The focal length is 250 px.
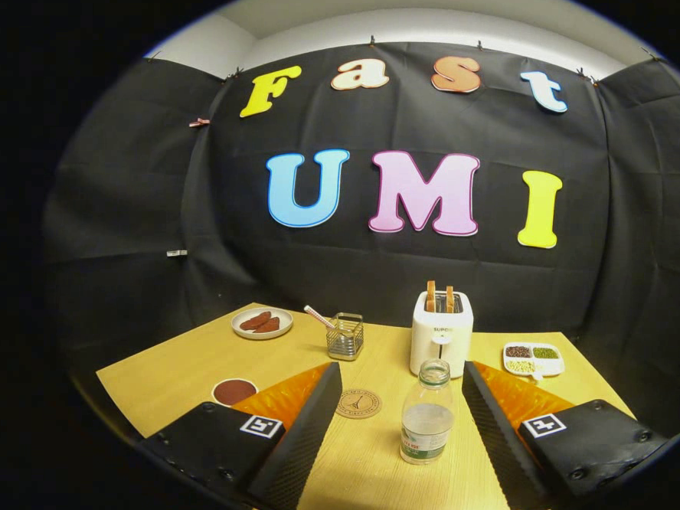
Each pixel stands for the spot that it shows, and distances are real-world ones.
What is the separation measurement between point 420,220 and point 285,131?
0.665m

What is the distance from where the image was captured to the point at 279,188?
88.2 cm

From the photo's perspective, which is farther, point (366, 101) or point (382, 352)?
point (366, 101)

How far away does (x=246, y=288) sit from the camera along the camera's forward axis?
3.354 ft

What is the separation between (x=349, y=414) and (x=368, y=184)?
711mm

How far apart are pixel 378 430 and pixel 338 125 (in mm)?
989

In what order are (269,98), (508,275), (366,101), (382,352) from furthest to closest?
1. (269,98)
2. (366,101)
3. (508,275)
4. (382,352)

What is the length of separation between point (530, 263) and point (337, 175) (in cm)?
71.7

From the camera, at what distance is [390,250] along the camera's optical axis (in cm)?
76.1

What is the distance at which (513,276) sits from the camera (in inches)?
25.47

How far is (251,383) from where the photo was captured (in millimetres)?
351

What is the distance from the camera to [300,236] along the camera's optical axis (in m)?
0.869

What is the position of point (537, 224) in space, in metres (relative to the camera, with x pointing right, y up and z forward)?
(0.611, 0.120, 0.605)

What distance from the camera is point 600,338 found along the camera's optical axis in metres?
0.480

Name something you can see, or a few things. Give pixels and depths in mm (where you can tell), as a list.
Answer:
- wooden table (161,377)
- white toaster (440,333): 417 mm
- clear bottle (427,413)
- low cup (234,391): 336 mm
- wire-mesh holder (345,336)
- round brown coaster (359,403): 383 mm

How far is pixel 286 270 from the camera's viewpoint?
2.987 feet

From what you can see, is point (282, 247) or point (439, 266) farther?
point (282, 247)

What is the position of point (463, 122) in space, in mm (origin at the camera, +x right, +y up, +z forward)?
(378, 528, 659)
